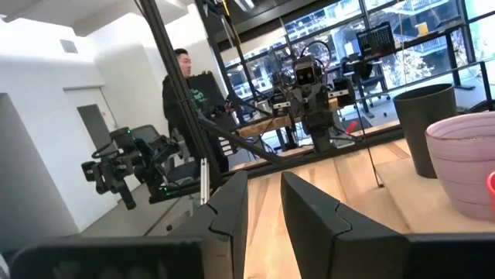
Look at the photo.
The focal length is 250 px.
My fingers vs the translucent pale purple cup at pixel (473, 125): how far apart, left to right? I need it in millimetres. Right 269mm
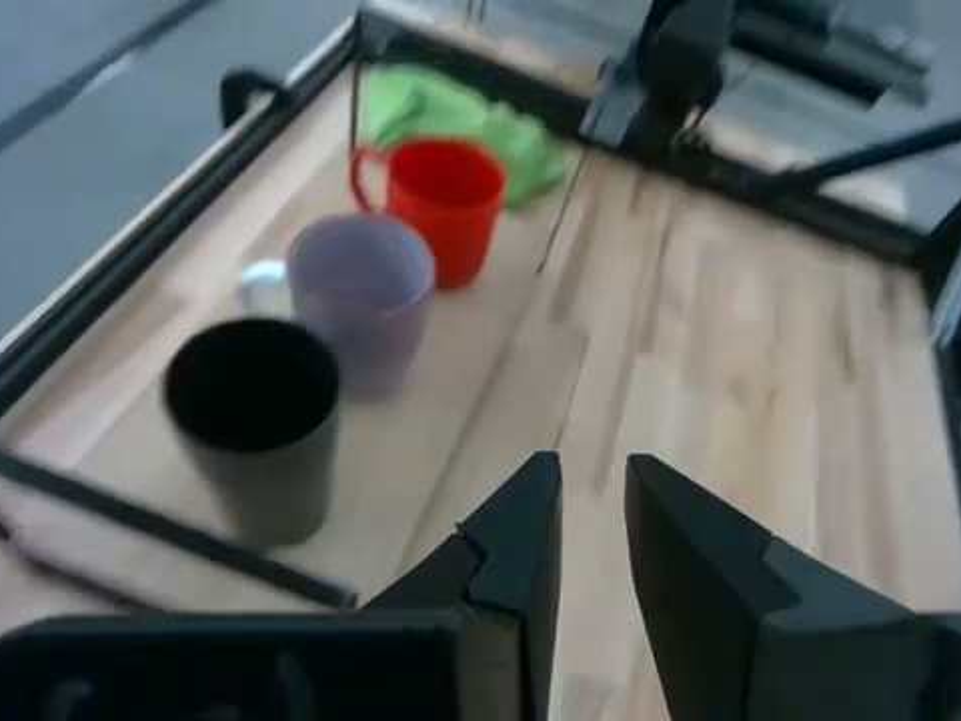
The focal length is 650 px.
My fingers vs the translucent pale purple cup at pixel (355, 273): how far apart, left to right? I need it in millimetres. Left 132mm
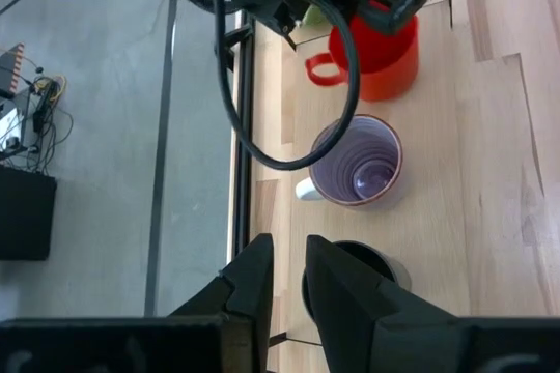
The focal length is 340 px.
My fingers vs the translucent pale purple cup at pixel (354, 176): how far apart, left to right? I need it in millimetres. Right 99mm
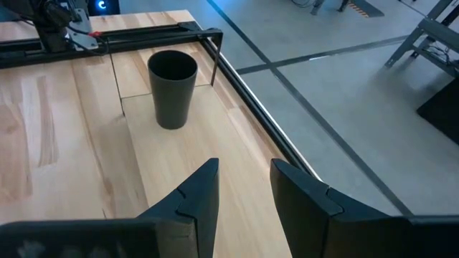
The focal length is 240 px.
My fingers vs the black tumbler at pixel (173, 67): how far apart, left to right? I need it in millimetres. Left 106mm
